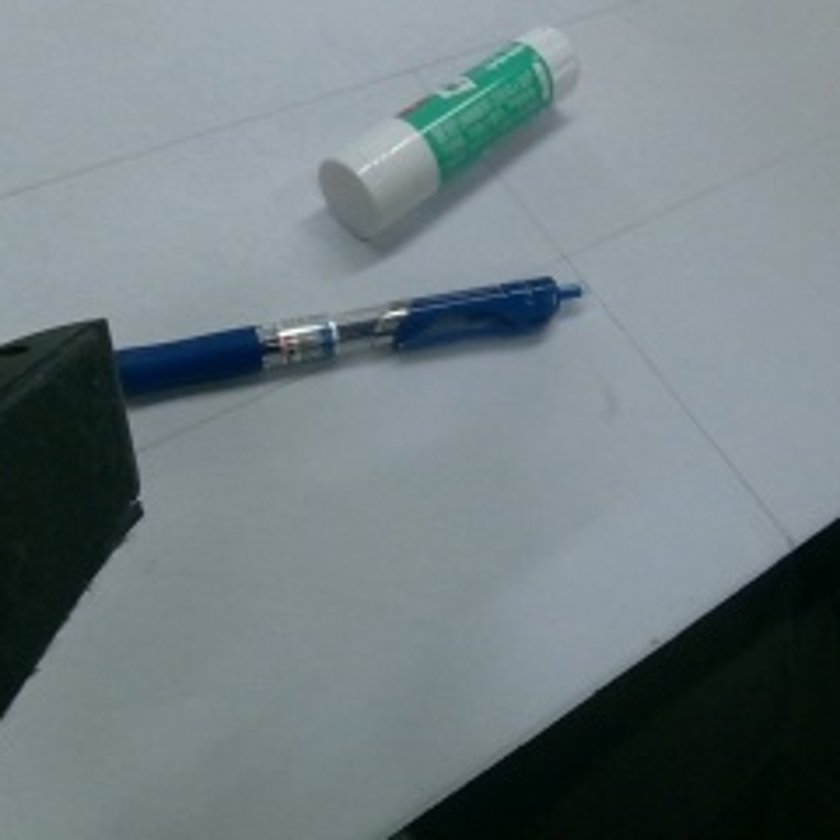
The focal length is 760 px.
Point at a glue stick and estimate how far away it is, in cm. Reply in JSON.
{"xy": [386, 173], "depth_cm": 21.3}
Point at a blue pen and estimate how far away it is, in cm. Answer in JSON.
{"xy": [509, 306], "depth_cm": 21.6}
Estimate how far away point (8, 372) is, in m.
0.073
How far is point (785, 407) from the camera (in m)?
0.224
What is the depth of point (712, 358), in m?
0.228
